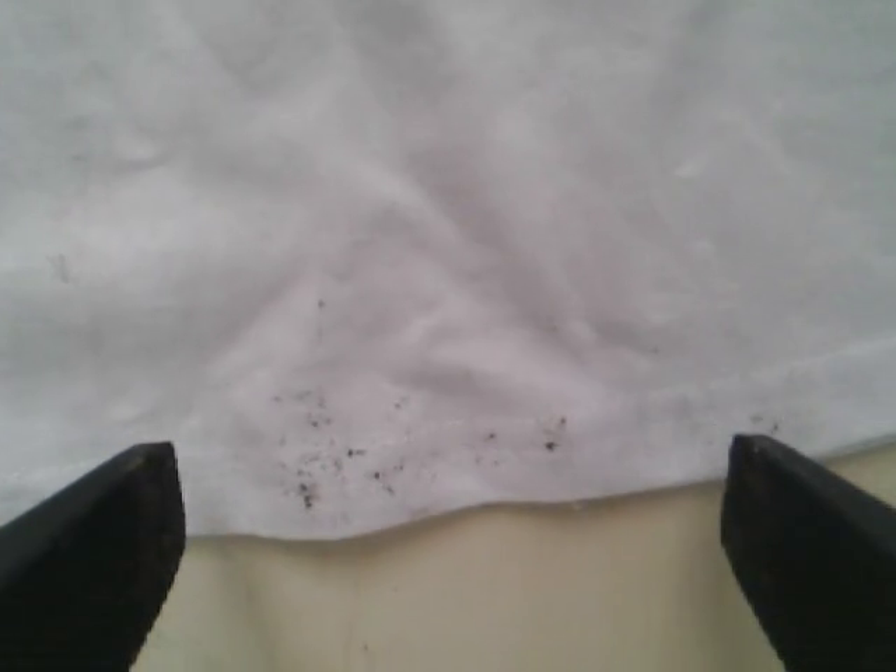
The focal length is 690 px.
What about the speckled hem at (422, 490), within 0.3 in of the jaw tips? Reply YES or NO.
NO
